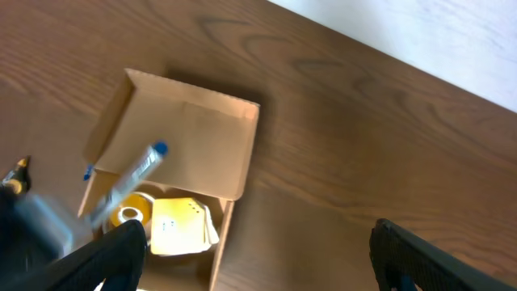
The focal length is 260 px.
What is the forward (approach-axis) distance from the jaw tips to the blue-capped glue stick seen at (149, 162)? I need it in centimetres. 15.6 cm
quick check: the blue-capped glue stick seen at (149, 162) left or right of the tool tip left
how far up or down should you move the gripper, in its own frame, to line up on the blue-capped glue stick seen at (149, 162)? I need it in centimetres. down 5.2 cm
